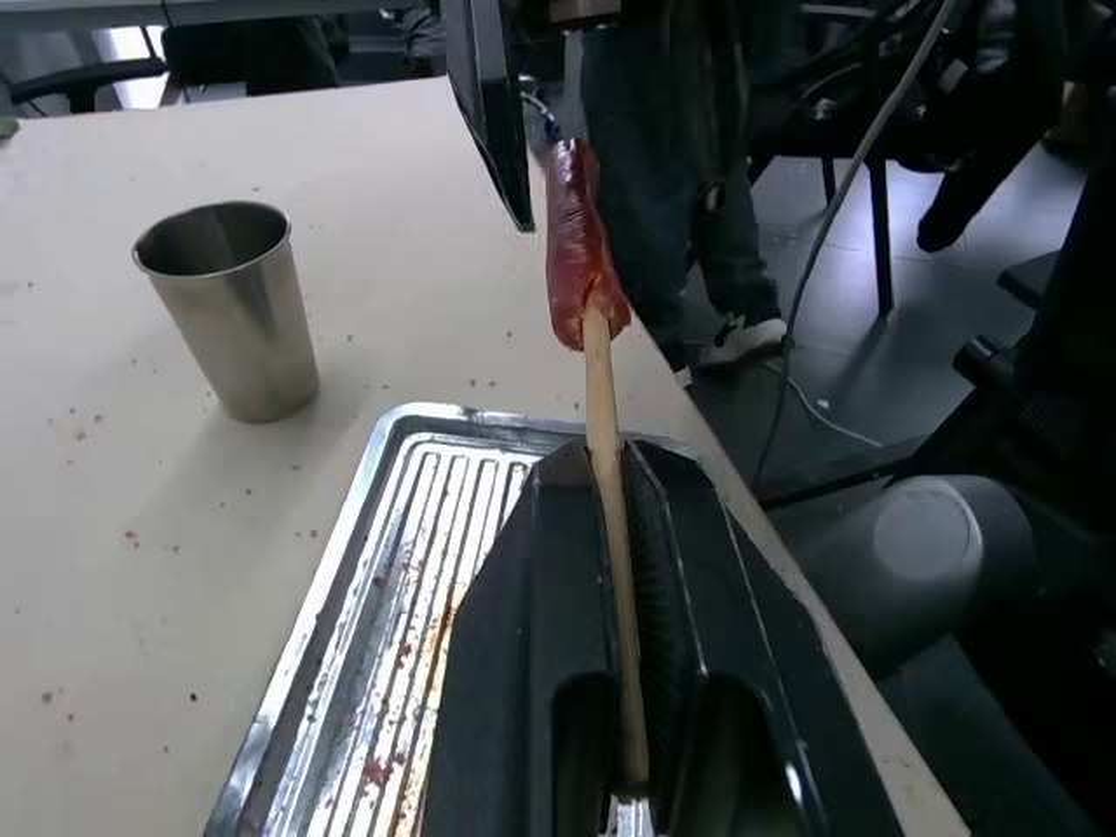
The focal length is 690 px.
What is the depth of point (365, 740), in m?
0.20
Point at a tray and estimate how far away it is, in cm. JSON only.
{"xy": [335, 750], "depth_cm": 19.7}
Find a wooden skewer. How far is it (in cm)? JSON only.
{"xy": [602, 435], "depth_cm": 9.7}
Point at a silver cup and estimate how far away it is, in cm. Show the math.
Pixel: (206, 253)
Edges: (192, 210), (309, 400)
Span in the image = √((309 - 192)² + (400 - 210)²) = 223 px
Physical span ≈ 9.5 cm
Distance from the camera = focal length · physical span / span in the image = 690 · 9.5 / 223 = 29.4 cm
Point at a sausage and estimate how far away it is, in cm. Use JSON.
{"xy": [583, 279], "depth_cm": 12.7}
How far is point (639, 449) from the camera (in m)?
0.09
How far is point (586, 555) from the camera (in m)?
0.07
